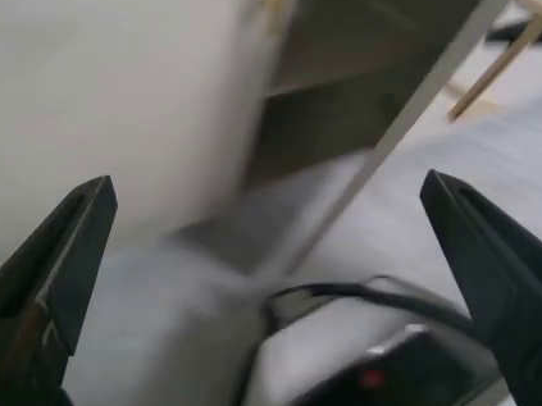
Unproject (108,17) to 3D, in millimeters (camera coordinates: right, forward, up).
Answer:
(-133, 332, 152)

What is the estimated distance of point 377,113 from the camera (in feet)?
3.030

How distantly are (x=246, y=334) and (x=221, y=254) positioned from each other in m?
0.177

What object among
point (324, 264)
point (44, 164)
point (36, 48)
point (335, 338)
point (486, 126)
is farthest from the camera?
point (486, 126)

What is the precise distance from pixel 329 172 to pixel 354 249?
21.0cm

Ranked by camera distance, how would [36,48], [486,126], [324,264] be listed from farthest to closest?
[486,126], [324,264], [36,48]

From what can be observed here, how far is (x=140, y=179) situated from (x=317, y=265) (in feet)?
1.590

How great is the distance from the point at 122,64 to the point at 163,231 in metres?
0.443

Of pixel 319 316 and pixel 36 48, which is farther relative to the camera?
pixel 319 316

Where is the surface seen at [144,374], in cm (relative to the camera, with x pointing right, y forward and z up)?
(-23.2, 74.2, -31.4)

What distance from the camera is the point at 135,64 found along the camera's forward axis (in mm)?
396

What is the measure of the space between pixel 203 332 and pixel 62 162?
0.466 meters

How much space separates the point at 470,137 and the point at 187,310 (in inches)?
38.30

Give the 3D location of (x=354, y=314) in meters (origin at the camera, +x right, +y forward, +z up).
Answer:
(0.132, 0.678, -0.178)

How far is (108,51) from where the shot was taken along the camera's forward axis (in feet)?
1.192

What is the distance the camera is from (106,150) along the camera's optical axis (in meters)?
0.492

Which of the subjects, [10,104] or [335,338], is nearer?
[10,104]

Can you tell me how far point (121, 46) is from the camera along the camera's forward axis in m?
0.366

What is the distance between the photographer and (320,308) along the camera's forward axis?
67.5cm

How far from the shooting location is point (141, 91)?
43.4 cm

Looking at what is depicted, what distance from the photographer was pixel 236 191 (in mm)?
808

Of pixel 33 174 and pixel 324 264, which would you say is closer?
pixel 33 174

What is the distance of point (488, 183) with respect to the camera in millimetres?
1199
